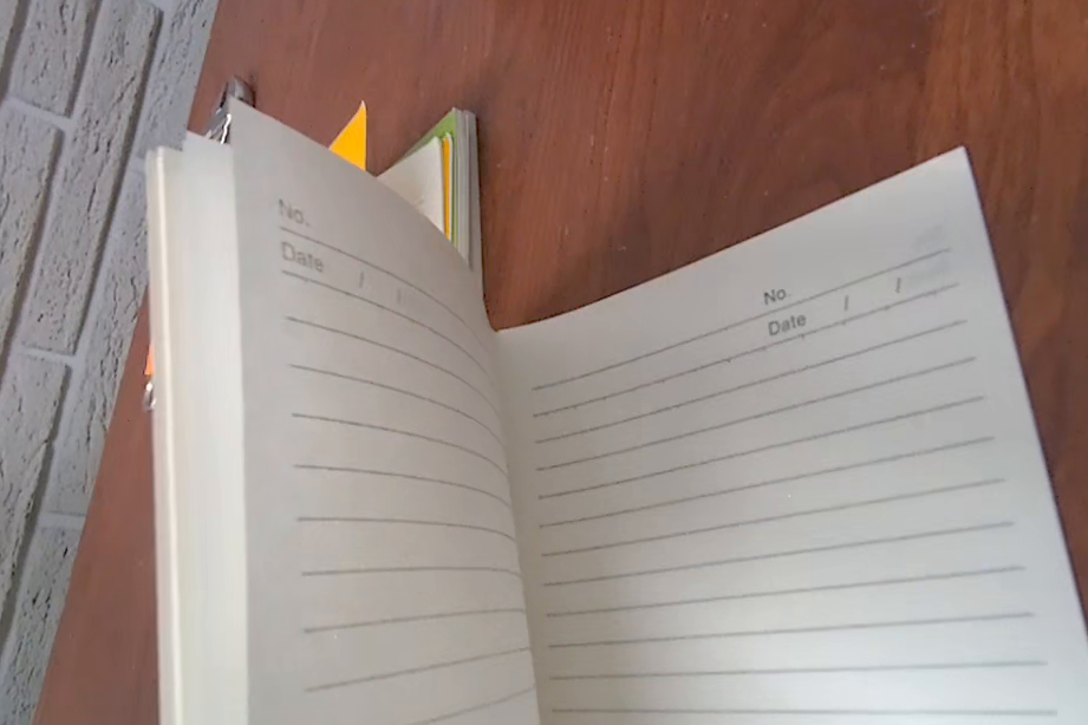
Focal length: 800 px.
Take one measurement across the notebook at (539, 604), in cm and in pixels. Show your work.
Actual size ≈ 16.2 cm
Edge pixels: (158, 613), (1076, 593)
Size in pixels = √((1076 − 158)² + (613 − 593)²) = 918 px
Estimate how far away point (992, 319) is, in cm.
16.6
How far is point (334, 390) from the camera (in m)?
0.152
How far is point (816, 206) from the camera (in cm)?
20.1
